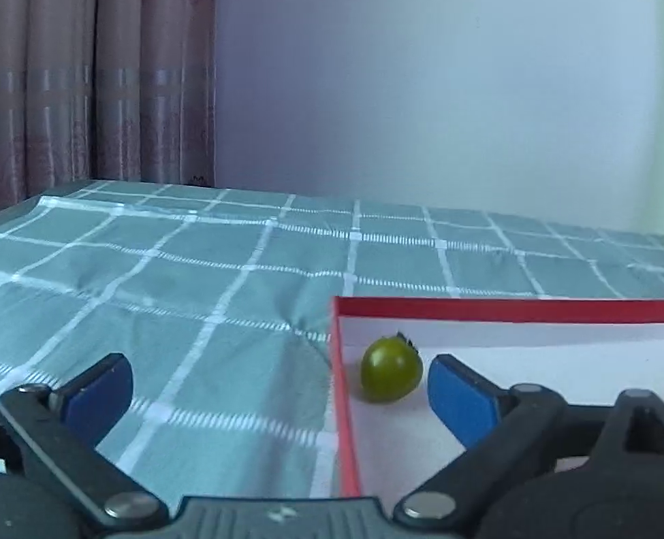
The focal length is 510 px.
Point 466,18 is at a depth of 105.4 cm.
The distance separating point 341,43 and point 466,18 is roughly 31.5 cm.
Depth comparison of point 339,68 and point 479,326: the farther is point 339,68.
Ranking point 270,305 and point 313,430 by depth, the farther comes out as point 270,305.
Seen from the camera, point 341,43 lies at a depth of 116.5 cm.
